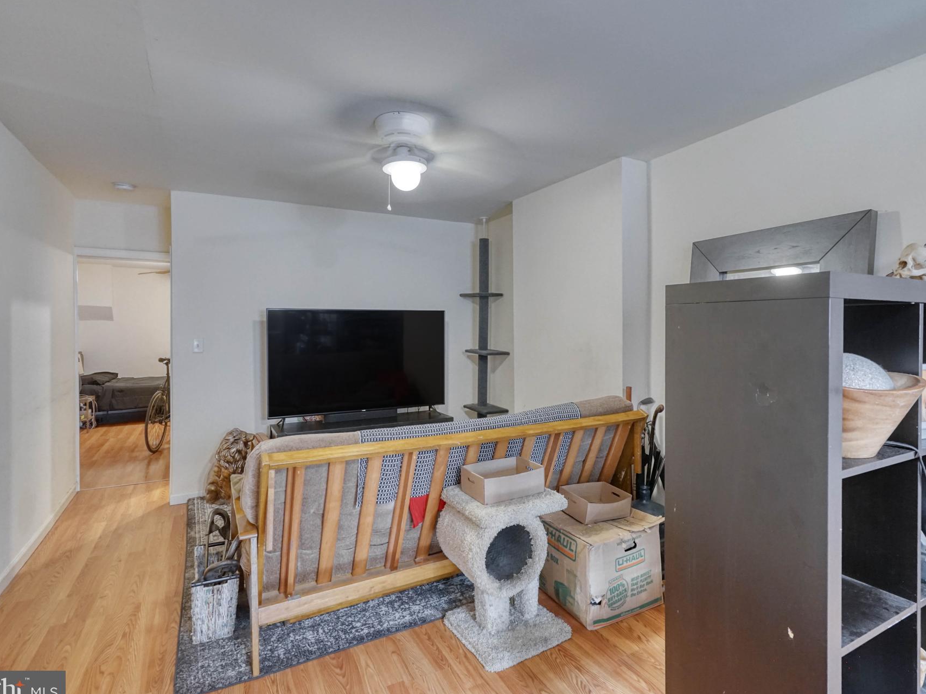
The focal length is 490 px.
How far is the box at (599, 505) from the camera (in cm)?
261.8
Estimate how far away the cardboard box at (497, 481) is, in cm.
240.0
